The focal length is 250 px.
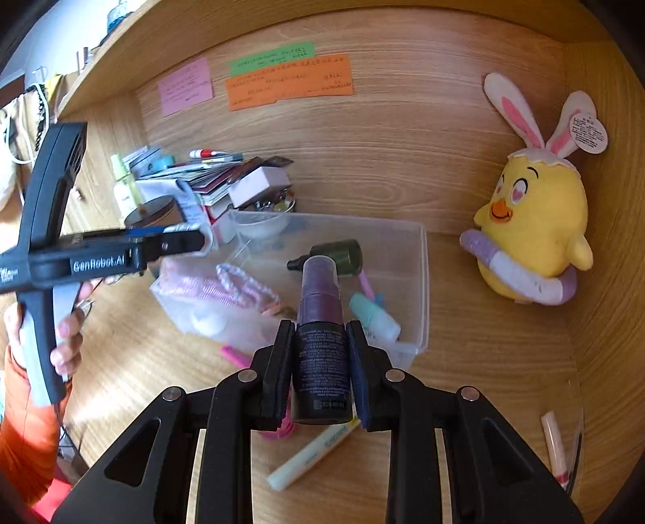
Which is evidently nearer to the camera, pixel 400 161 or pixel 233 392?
pixel 233 392

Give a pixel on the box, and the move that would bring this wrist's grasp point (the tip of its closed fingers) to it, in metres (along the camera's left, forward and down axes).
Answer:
(421, 282), offset (-0.084, 0.062, -0.025)

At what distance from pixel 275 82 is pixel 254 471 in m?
0.467

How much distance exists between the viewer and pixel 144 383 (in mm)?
211

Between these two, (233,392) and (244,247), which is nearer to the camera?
(233,392)

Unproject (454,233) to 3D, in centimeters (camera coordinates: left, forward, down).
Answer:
(-21.9, 35.6, -5.5)

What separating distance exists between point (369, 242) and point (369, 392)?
0.237 meters

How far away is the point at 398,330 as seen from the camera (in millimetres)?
206

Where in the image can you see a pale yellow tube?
(313, 456)

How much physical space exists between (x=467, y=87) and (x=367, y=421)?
1.192 feet

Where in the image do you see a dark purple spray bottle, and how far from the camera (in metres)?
(321,322), 0.106 metres

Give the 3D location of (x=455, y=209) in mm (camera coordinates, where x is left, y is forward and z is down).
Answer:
(-210, 332, -89)

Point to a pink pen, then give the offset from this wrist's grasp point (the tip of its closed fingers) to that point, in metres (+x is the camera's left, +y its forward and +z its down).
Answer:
(236, 356), offset (0.082, 0.099, 0.052)

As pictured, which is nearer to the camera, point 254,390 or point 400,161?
point 254,390

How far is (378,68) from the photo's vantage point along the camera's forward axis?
24.4cm

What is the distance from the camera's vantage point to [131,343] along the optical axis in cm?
25.6

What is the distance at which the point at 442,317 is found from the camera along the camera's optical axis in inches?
9.69

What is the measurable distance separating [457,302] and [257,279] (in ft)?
0.836

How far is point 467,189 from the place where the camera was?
0.305 meters

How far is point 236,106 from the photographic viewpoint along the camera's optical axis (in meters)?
0.337

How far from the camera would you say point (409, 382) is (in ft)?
0.227
